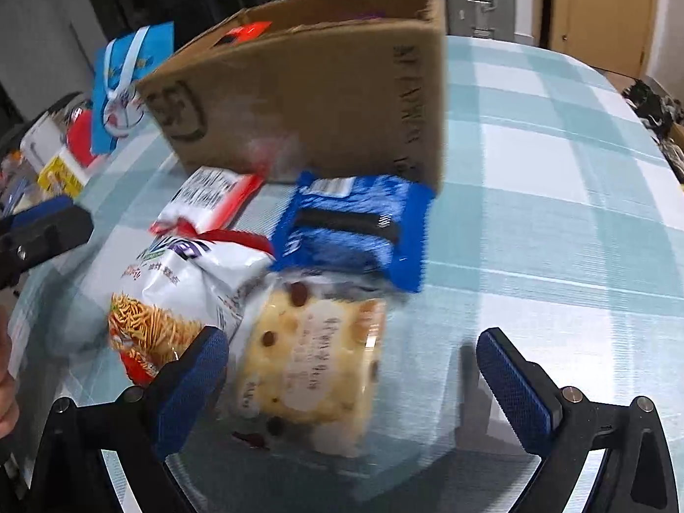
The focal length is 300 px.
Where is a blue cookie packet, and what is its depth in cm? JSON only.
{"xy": [347, 224], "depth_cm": 14.4}
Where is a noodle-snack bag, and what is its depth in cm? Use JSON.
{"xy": [180, 287], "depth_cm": 11.9}
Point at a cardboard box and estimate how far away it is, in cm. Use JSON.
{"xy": [339, 91], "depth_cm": 13.6}
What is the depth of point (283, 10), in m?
0.230
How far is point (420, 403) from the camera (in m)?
0.119
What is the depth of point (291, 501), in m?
0.099
